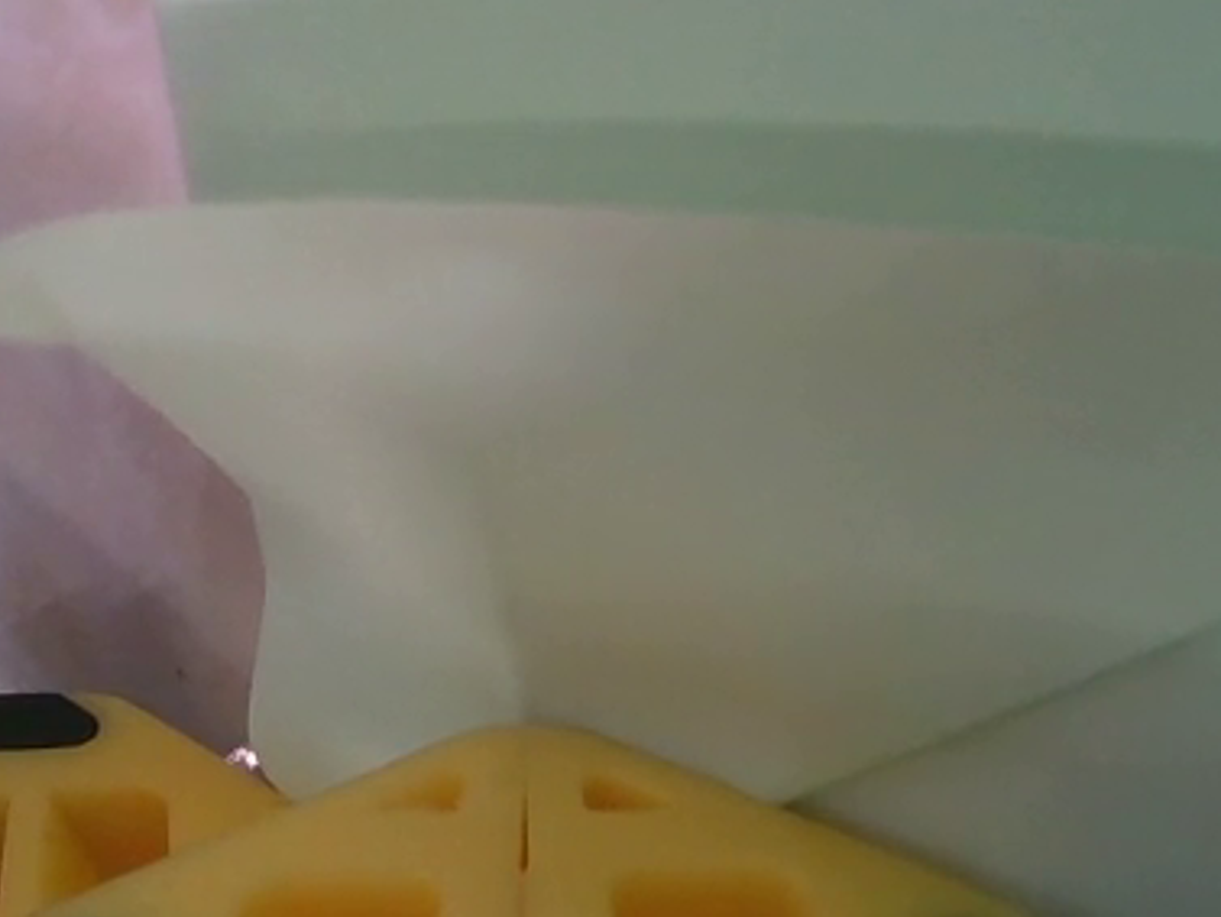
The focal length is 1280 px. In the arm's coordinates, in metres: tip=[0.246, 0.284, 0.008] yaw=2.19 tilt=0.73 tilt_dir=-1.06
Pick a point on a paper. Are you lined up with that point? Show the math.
Paper: pixel (785, 458)
Where the gripper would land, going straight down: (534, 790)
Error right in the picture ≈ 0.021 m
Error up in the picture ≈ 0.036 m
Picture right, in the arm's axes = (cos(yaw), sin(yaw)) = (cos(2.19), sin(2.19)) = (-0.580, 0.814)
Picture up, in the arm's axes = (-sin(yaw), cos(yaw)) = (-0.814, -0.580)
Move = error right × picture right + error up × picture up = 0.021 × (-0.580, 0.814) + 0.036 × (-0.814, -0.580) = (-0.041, -0.004) m
New position = tip + move = (0.246, 0.284) + (-0.041, -0.004) = (0.205, 0.280) m
Distance to move = √((-0.041)² + (-0.004)²) = 0.041 m
Lined up (within 0.02 m)? 0.041 ≥ 0.02, so no
